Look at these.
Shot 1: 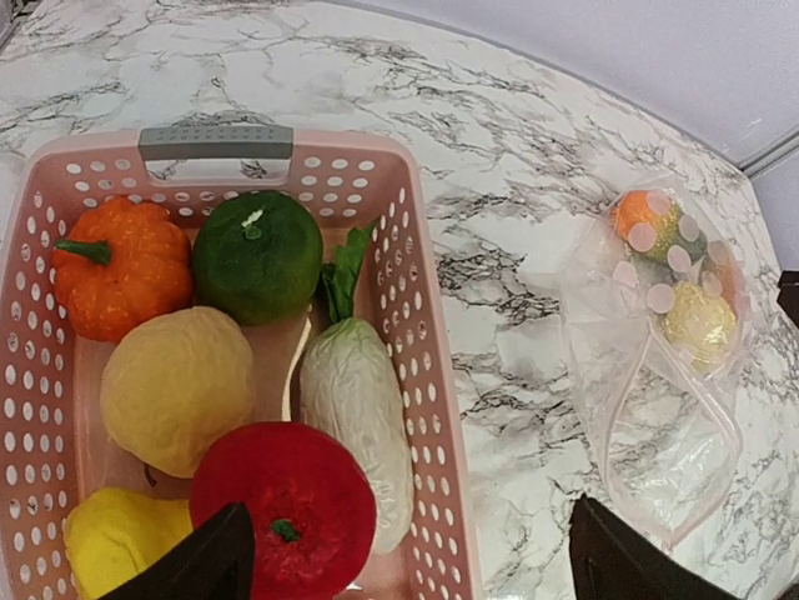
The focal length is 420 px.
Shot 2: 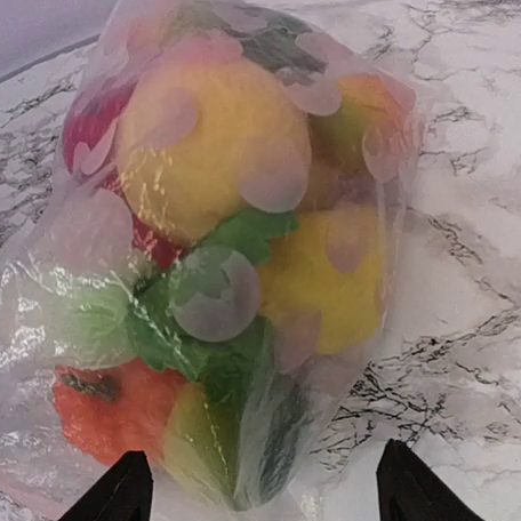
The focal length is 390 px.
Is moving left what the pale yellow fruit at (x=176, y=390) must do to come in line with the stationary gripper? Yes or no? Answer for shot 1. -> No.
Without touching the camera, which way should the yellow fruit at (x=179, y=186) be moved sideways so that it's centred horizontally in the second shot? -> right
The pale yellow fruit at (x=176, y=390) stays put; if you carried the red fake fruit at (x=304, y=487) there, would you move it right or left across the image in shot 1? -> left
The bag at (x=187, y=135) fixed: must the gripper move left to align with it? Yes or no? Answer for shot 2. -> Yes.
